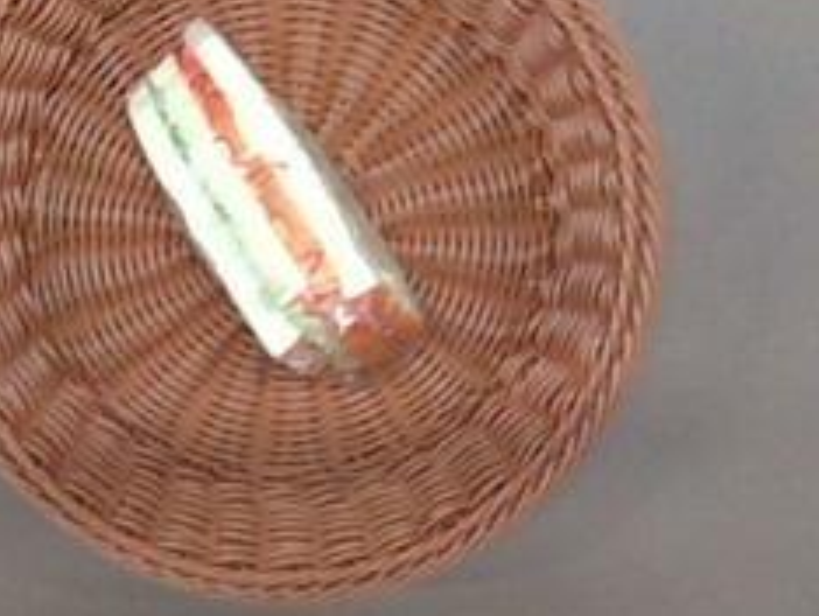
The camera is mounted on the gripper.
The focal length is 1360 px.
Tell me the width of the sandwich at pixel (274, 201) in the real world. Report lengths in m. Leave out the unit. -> 0.054
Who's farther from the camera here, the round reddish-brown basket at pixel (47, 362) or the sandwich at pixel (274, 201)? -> round reddish-brown basket
